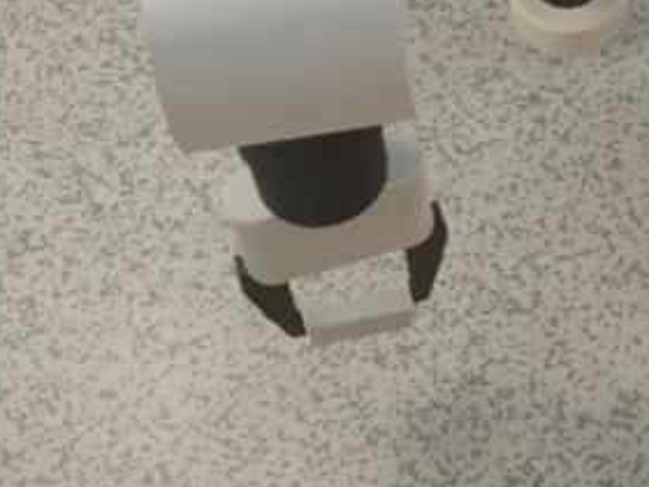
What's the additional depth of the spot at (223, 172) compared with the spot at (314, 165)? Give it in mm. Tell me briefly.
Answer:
It's 357 millimeters deeper.
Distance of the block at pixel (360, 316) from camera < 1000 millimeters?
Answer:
Yes.
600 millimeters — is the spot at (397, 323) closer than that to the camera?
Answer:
No.
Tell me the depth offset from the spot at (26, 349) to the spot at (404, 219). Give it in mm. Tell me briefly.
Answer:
Around -230 millimeters, I think.
